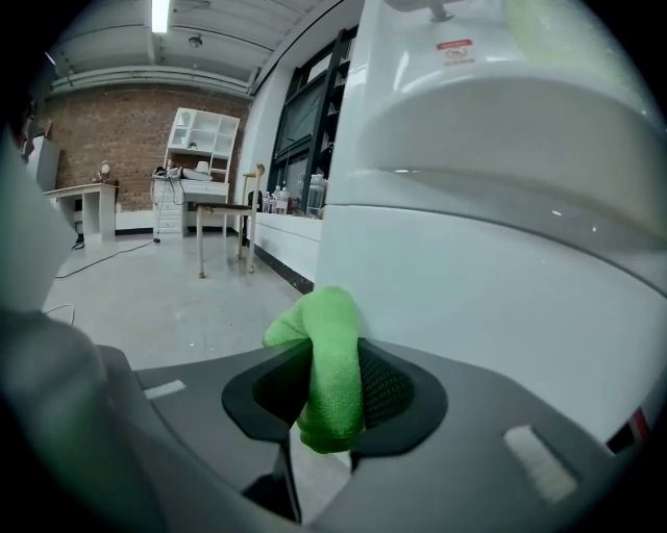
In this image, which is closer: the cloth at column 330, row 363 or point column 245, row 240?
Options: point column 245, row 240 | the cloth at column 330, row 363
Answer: the cloth at column 330, row 363
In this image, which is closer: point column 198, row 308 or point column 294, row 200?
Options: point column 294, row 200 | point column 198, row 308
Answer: point column 198, row 308
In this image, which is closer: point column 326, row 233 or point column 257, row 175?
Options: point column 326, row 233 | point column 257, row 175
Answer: point column 326, row 233
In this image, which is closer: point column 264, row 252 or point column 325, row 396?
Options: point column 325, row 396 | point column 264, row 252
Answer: point column 325, row 396
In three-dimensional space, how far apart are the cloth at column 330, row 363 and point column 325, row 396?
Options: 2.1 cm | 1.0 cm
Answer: 2.1 cm
